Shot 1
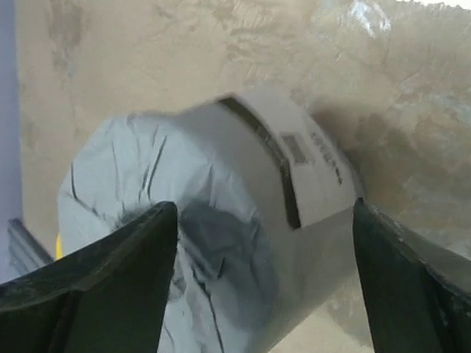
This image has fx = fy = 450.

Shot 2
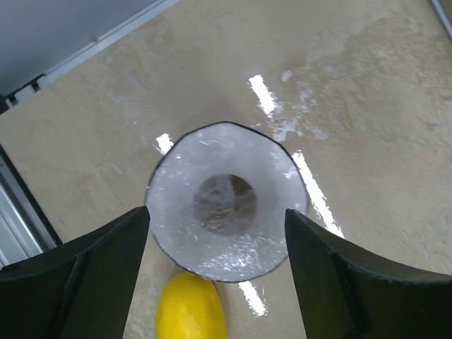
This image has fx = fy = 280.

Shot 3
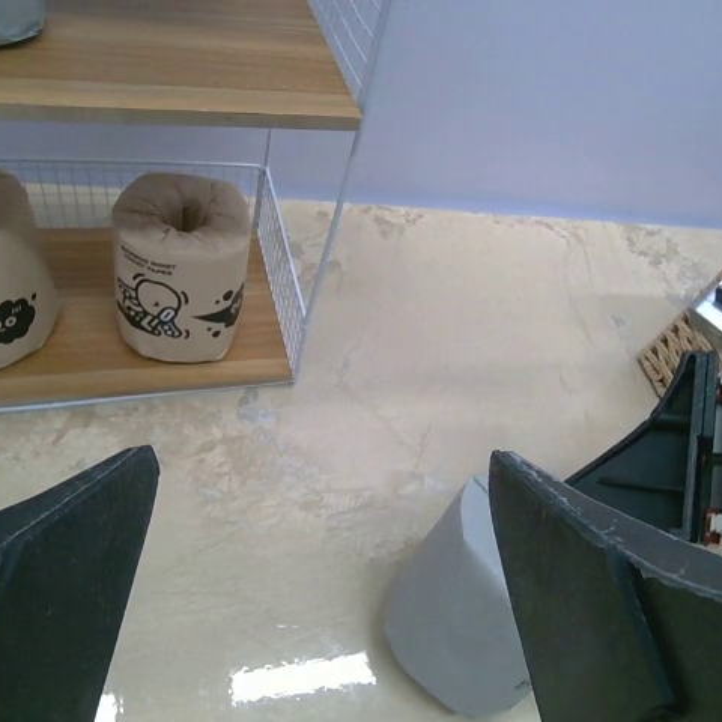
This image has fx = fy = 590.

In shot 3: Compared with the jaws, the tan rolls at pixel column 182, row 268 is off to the left.
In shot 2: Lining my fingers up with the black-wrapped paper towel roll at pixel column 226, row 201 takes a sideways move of 6 millimeters to the right.
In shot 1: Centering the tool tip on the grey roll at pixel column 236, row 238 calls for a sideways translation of 9 millimeters to the left.
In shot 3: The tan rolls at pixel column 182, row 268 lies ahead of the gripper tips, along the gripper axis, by 236 millimeters.
